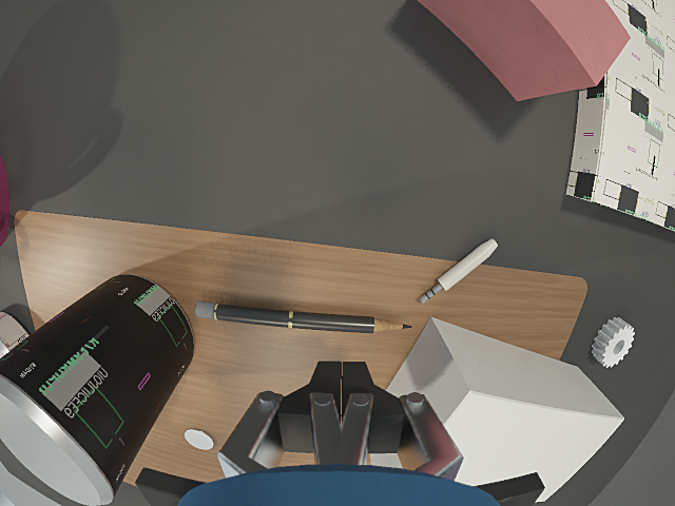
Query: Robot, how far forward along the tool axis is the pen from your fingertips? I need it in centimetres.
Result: 5.7 cm.
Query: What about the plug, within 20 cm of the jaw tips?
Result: Yes.
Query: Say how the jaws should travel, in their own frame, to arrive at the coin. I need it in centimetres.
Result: Left 10.6 cm, down 12.0 cm and forward 6.2 cm.
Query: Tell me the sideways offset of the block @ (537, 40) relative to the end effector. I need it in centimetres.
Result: Right 7.3 cm.
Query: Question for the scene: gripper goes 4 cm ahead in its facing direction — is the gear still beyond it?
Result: Yes.
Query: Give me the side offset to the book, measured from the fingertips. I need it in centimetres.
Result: Right 16.0 cm.
